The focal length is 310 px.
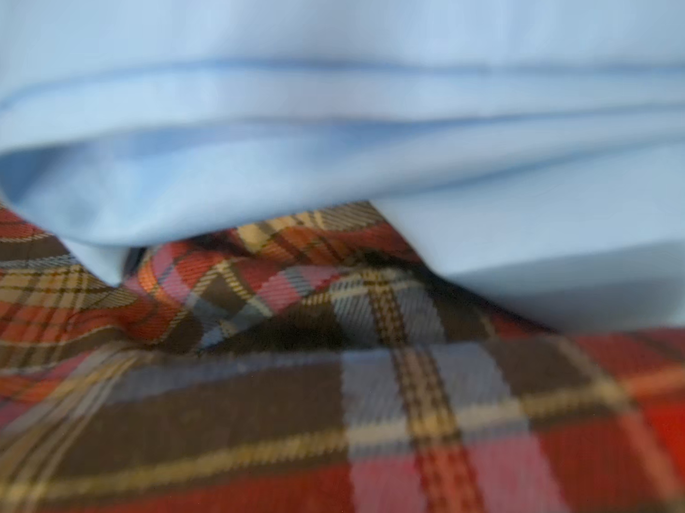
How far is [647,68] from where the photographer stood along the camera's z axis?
0.042 metres

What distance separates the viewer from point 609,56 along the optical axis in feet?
0.134

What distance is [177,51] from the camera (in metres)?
0.041

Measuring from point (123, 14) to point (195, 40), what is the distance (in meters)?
0.010

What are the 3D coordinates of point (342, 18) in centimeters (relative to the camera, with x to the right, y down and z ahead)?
(0.0, -3.1, 4.1)

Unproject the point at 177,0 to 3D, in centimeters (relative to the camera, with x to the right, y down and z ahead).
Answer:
(-2.2, -3.2, 3.9)

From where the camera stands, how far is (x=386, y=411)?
0.145ft

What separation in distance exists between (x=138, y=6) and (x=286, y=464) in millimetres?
61

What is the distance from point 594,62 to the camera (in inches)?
1.63

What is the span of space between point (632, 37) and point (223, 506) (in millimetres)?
78

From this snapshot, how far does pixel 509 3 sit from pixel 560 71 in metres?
0.011

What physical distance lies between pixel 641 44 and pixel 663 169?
0.064 feet

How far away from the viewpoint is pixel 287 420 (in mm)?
46

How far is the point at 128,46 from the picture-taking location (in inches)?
1.60

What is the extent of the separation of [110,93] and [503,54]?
0.182 ft

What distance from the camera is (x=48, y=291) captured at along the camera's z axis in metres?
0.086

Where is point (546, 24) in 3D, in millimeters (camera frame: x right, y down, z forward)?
(27, -29, 40)

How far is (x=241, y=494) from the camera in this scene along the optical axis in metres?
0.041
